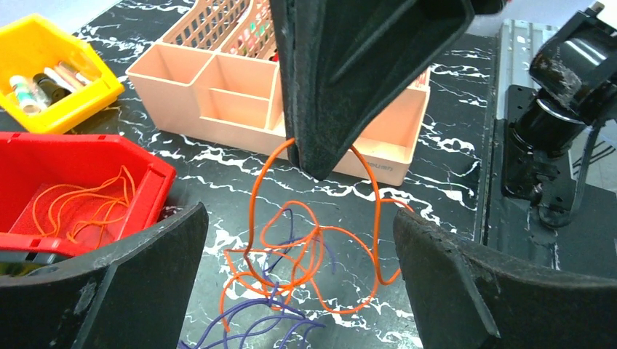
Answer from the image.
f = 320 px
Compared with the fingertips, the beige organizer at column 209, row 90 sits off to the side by eleven centimetres left.
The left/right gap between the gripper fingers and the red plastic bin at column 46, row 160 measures twenty-seven centimetres left.
